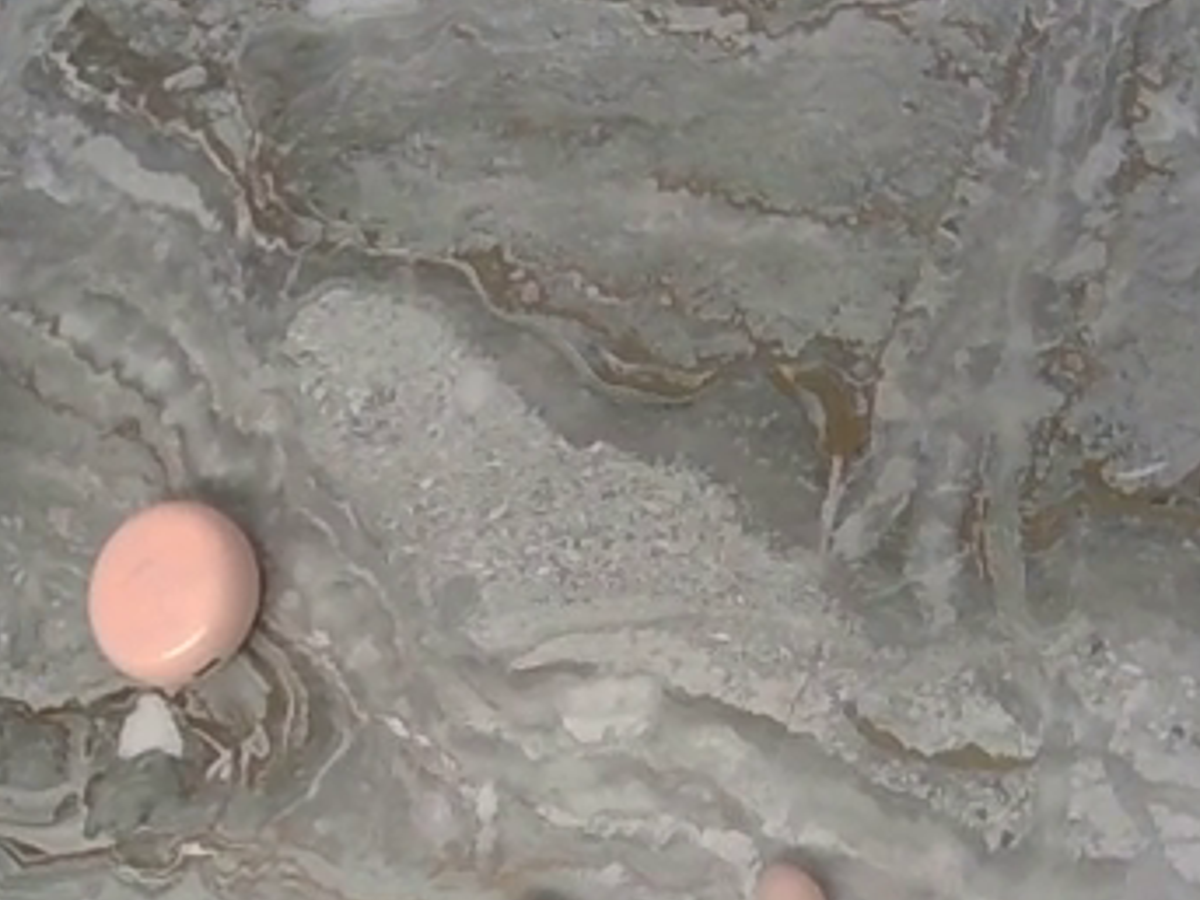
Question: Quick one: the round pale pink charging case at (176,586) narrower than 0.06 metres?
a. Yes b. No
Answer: a

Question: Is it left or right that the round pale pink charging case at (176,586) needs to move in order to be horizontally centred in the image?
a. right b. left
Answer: a

